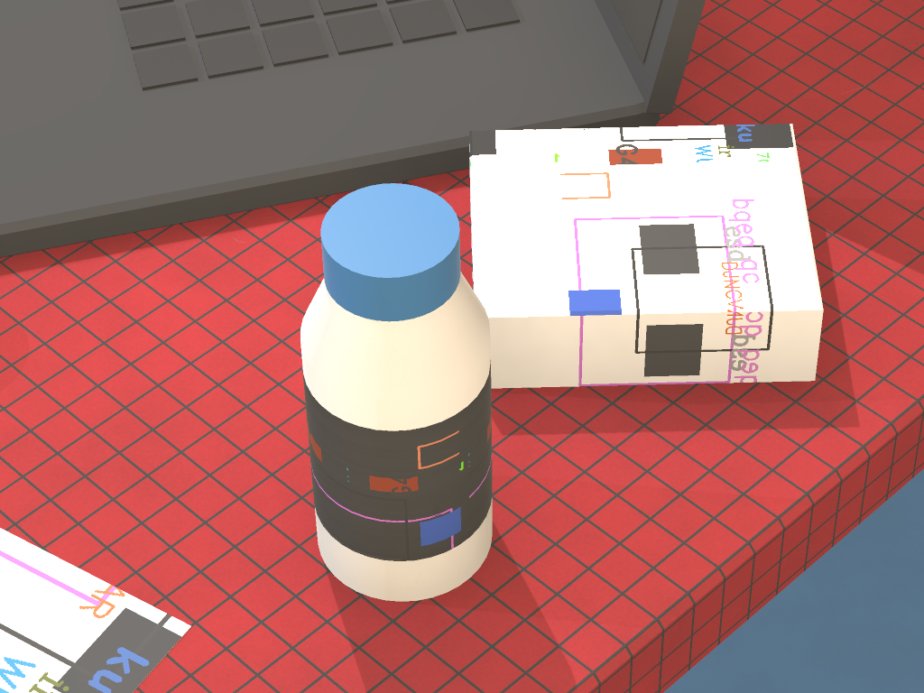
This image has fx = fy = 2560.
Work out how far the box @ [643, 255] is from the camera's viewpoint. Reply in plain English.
Its depth is about 65.1 centimeters.
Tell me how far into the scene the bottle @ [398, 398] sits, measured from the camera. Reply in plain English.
The bottle @ [398, 398] sits about 55.8 centimeters away.
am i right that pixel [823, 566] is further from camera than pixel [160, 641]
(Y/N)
Y.
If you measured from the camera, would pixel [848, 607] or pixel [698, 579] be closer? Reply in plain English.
Pixel [698, 579] is closer.
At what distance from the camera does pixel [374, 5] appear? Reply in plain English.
I'd estimate 74.9 centimeters.
